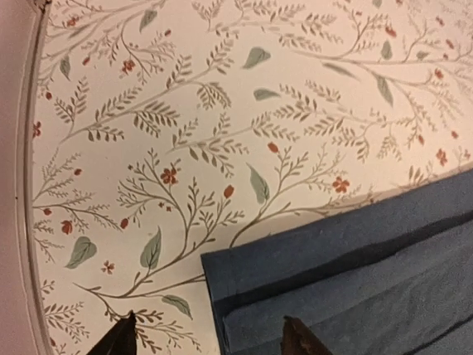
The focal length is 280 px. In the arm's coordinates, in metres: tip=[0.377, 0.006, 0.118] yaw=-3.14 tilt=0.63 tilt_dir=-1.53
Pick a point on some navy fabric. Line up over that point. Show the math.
Navy fabric: pixel (257, 279)
Spot straight below the gripper: (212, 288)
Error right in the image ≈ 0.031 m
Error up in the image ≈ 0.005 m
Image right, in the arm's axes = (cos(yaw), sin(yaw)) = (cos(-3.14), sin(-3.14)) = (-1.000, -0.002)
Image up, in the arm's axes = (-sin(yaw), cos(yaw)) = (0.002, -1.000)
Move = error right * image right + error up * image up = 0.031 * (-1.000, -0.002) + 0.005 * (0.002, -1.000) = (-0.031, -0.005) m
Target = tip + move = (0.377, 0.006) + (-0.031, -0.005) = (0.346, 0.001) m
Length of the move = sqrt((-0.031)^2 + (-0.005)^2) = 0.031 m
Lined up to begin with (within 0.02 m)? 0.031 >= 0.02, so no
